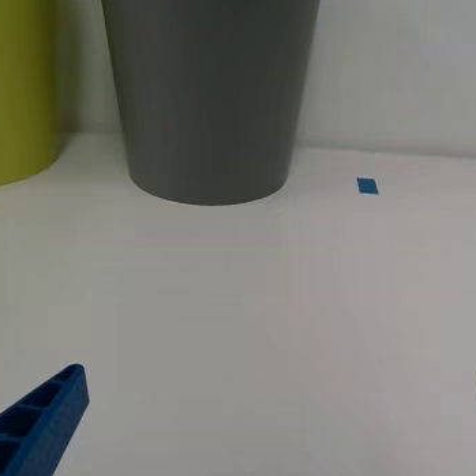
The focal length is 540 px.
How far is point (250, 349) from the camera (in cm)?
31.4
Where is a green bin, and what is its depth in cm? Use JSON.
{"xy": [6, 41], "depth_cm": 42.6}
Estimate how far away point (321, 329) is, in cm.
33.6
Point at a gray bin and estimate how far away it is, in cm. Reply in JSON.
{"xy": [212, 56], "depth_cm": 40.4}
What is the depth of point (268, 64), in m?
0.423
